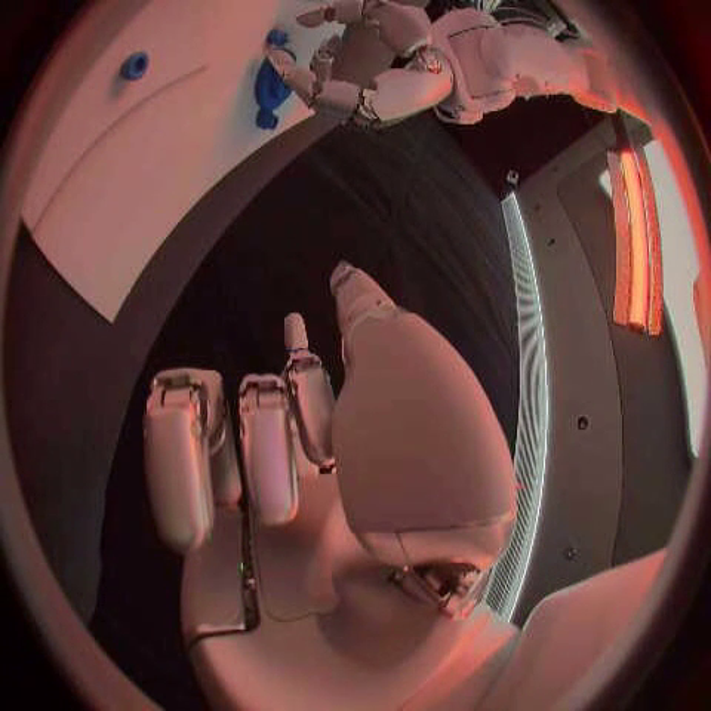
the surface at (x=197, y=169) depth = 12.4 cm.
